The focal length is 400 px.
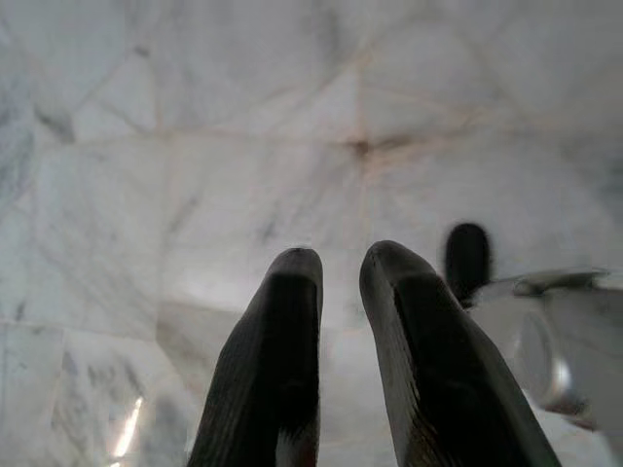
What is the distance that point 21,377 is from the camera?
91.1 centimetres

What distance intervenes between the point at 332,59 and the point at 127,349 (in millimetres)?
714

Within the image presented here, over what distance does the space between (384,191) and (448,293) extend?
0.61 m

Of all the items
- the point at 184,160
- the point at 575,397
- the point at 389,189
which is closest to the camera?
the point at 575,397

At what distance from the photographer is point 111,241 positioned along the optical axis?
838 mm

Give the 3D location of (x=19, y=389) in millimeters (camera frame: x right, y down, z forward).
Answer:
(-680, 368, 913)

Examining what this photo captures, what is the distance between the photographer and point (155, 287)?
0.81m

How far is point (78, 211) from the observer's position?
858mm

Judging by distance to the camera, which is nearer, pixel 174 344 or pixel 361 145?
pixel 361 145

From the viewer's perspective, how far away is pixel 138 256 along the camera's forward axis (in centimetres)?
82.1

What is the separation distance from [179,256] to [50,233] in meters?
0.33

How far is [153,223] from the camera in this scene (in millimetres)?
811

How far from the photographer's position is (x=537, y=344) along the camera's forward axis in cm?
26.7

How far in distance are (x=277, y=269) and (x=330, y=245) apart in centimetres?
61.7

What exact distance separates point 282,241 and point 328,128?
0.22 meters

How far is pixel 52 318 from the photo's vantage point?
884 millimetres

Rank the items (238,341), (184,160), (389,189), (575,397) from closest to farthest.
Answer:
(238,341) → (575,397) → (389,189) → (184,160)

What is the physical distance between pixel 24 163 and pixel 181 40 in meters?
0.46

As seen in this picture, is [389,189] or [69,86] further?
[69,86]

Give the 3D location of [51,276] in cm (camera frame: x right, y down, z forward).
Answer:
(-58.8, 10.1, 88.1)

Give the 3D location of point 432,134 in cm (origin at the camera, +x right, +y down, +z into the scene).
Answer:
(19.6, -15.9, 64.5)

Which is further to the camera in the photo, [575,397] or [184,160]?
[184,160]

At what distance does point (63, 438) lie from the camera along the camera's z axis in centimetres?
88.7
